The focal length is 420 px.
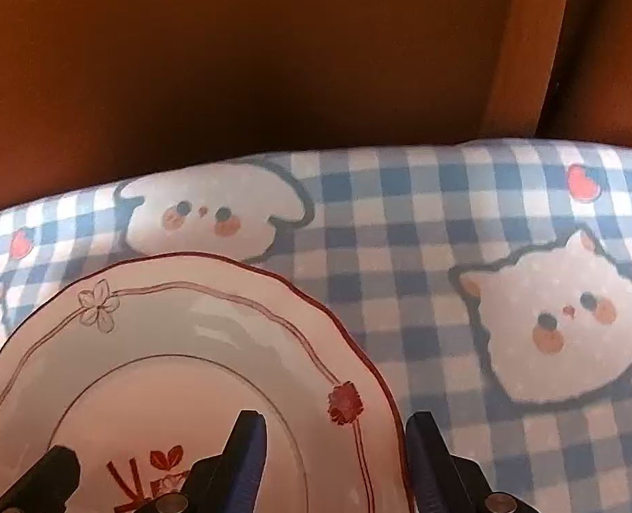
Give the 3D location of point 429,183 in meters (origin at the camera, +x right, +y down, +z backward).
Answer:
(0.057, -0.038, -0.207)

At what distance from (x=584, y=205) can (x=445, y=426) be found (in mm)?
146

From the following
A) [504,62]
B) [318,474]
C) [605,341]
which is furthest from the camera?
[504,62]

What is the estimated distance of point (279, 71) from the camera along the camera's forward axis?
0.196 meters

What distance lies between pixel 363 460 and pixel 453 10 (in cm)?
18.5

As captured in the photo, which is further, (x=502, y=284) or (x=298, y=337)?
(x=502, y=284)

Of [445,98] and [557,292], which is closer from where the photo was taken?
[557,292]

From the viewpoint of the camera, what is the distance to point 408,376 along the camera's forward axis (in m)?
0.158

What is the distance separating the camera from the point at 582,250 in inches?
7.34

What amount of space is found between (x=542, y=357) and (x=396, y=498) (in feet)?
0.314

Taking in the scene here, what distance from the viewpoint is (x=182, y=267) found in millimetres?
155

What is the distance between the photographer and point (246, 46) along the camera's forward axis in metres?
0.183

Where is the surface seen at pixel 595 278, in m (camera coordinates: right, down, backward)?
(0.138, 0.006, -0.176)

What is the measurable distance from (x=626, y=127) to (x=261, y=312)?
0.248 meters

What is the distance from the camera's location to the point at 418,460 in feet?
0.283

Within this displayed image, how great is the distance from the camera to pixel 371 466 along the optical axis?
4.28 inches

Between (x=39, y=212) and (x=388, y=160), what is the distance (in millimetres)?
217

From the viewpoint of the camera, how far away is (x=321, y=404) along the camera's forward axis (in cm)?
12.8

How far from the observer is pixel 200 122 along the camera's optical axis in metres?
0.220

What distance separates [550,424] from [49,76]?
288 mm

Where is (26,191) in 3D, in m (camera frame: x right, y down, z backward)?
(-0.200, -0.053, -0.242)

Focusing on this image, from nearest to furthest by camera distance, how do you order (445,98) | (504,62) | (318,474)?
(318,474) < (504,62) < (445,98)
